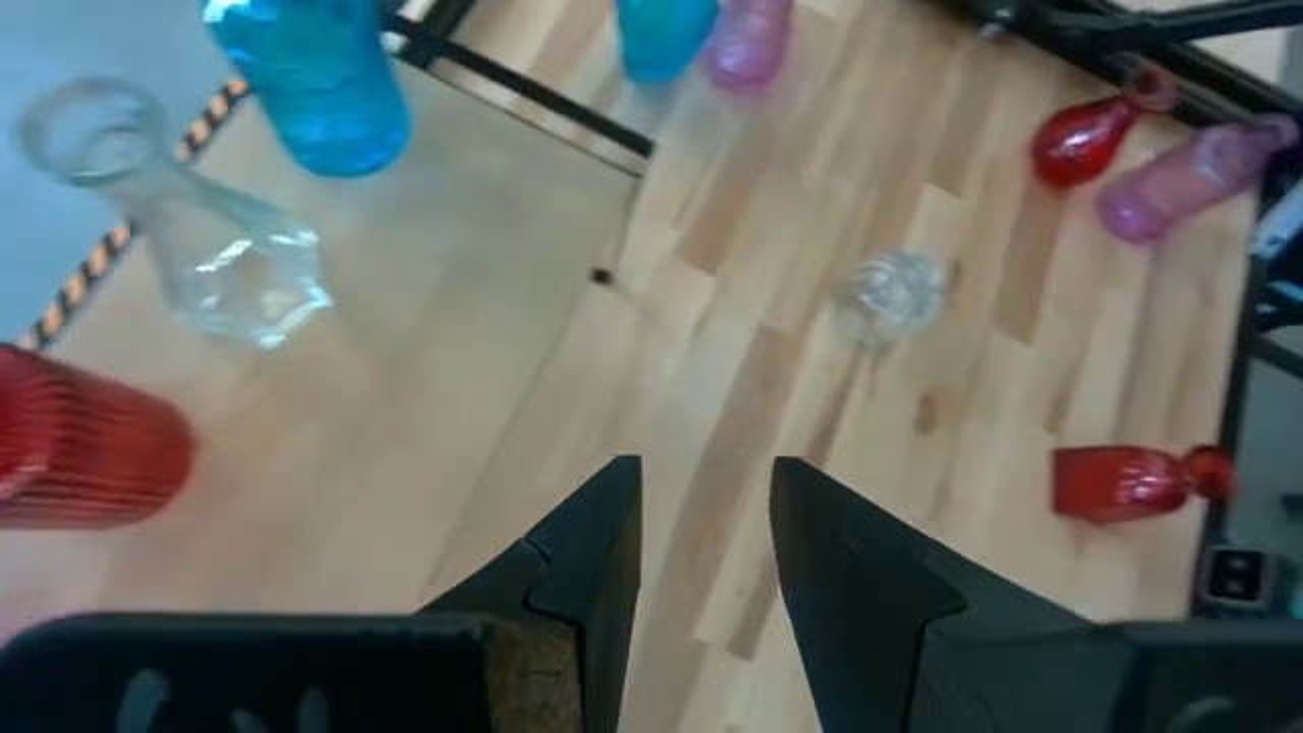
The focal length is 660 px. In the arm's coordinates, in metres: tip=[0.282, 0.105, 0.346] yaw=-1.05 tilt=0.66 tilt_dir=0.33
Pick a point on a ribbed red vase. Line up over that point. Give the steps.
Ribbed red vase: pixel (96, 440)
Where the gripper would land: (594, 555)
Offset right in the image: about -0.186 m
Offset up in the image: about 0.030 m
Image right, in the arm's axes = (cos(yaw), sin(yaw)) = (cos(-1.05), sin(-1.05)) = (0.498, -0.867)
Image up, in the arm's axes = (-sin(yaw), cos(yaw)) = (0.867, 0.498)
Move = offset right * image right + offset up * image up = -0.186 * (0.498, -0.867) + 0.030 * (0.867, 0.498) = (-0.067, 0.176) m
Target = tip + move = (0.282, 0.105) + (-0.067, 0.176) = (0.215, 0.281) m
Length of the move = sqrt((-0.067)^2 + 0.176^2) = 0.188 m
Lined up before the move (within 0.02 m)? 0.188 >= 0.02, so no
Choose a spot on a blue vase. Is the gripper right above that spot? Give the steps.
Blue vase: pixel (300, 43)
Where the gripper would land: (594, 555)
Offset right in the image: about -0.133 m
Offset up in the image: about 0.181 m
Image right, in the arm's axes = (cos(yaw), sin(yaw)) = (cos(-1.05), sin(-1.05)) = (0.498, -0.867)
Image up, in the arm's axes = (-sin(yaw), cos(yaw)) = (0.867, 0.498)
Move = offset right * image right + offset up * image up = -0.133 * (0.498, -0.867) + 0.181 * (0.867, 0.498) = (0.091, 0.205) m
Target = tip + move = (0.282, 0.105) + (0.091, 0.205) = (0.373, 0.310) m
Length of the move = sqrt(0.091^2 + 0.205^2) = 0.224 m
Lined up (within 0.02 m)? 0.224 >= 0.02, so no
